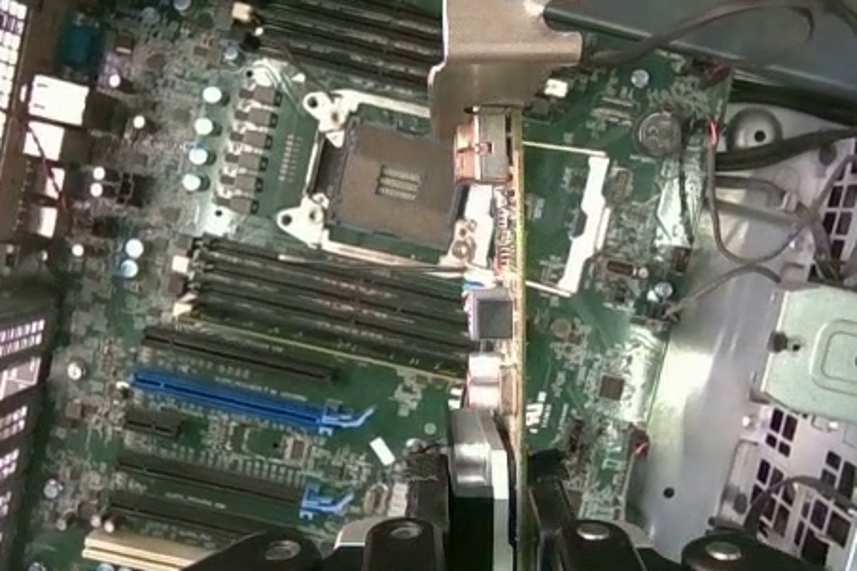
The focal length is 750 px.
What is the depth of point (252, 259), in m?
0.347
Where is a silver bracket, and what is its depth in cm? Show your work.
Position in the image: (500, 48)
Endpoints: (445, 52), (579, 52)
Apparent size = 579 - 445 = 134 px
Physical size ≈ 2.4 cm
Depth = focal length * physical size / apparent size = 750 * 2.4 / 134 = 13.4 cm
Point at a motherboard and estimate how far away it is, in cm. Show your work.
Position in the image: (279, 261)
Endpoints: (65, 249), (657, 367)
Apparent size = sqrt((657 - 65)^2 + (367 - 249)^2) = 604 px
Physical size ≈ 28.1 cm
Depth = focal length * physical size / apparent size = 750 * 28.1 / 604 = 34.9 cm
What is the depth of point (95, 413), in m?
0.352
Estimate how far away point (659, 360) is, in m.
0.357
